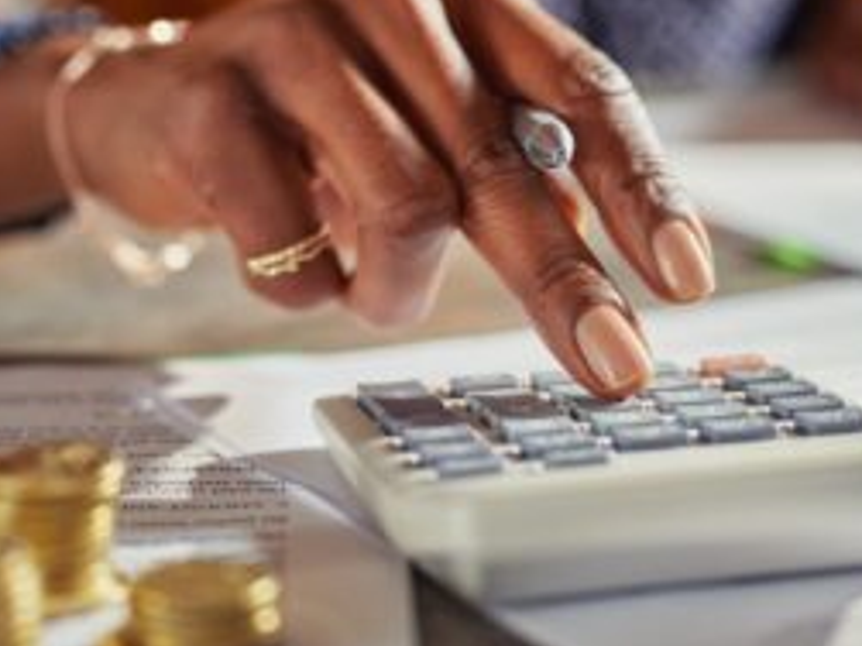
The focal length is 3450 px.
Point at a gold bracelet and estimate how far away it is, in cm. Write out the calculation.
Location: (91, 207)
Opposite edges: (94, 29), (139, 286)
Size in the image = √((139 − 94)² + (286 − 29)²) = 261 px
True size ≈ 6.1 cm
Distance from the camera = focal length × true size ÷ size in the image = 3450 × 6.1 ÷ 261 = 80.6 cm
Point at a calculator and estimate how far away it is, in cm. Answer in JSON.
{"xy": [654, 479], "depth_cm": 57.0}
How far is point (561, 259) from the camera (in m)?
0.651
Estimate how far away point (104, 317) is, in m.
0.771
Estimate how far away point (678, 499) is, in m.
0.567
